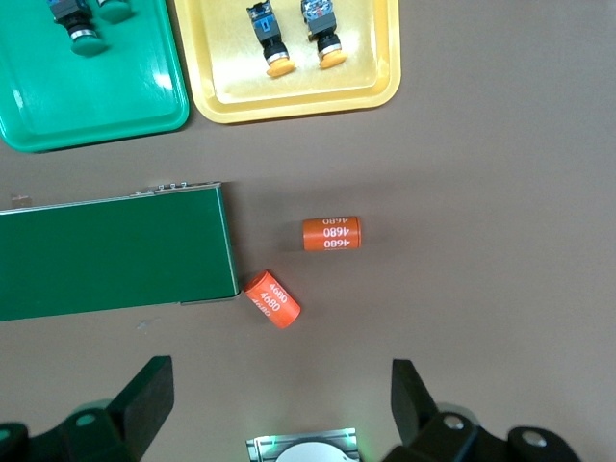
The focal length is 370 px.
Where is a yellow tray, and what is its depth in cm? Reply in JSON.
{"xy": [234, 90], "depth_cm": 49.5}
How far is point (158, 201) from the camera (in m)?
0.468
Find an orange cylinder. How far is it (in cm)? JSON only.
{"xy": [266, 293], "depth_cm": 54.1}
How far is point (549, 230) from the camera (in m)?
0.561
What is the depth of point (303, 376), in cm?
63.3
